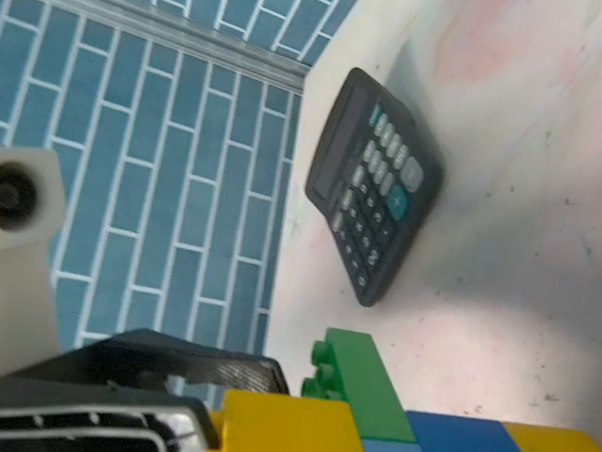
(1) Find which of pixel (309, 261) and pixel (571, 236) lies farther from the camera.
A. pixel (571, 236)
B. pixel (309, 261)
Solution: B. pixel (309, 261)
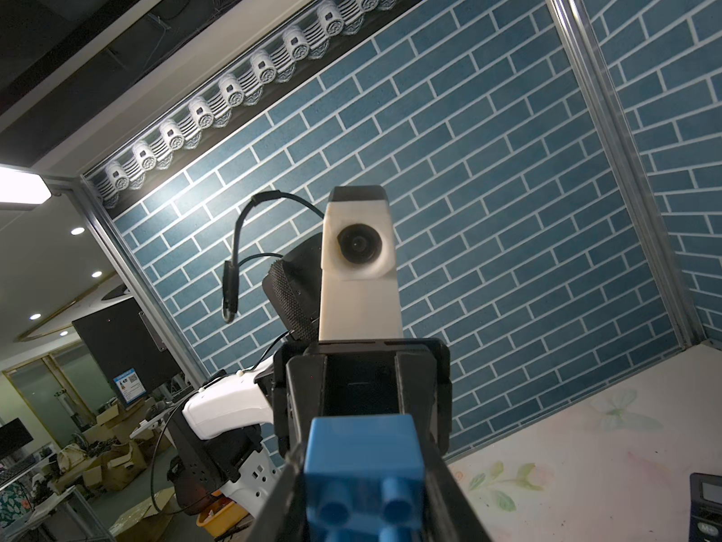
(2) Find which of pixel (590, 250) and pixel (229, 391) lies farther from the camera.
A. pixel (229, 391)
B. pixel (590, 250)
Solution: B. pixel (590, 250)
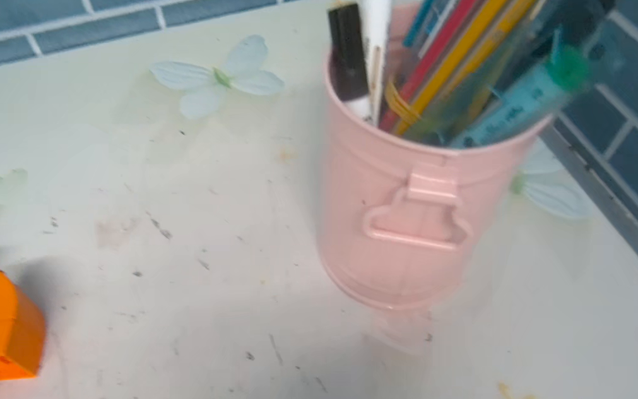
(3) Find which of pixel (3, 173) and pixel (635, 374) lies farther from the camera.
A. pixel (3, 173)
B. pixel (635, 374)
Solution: A. pixel (3, 173)
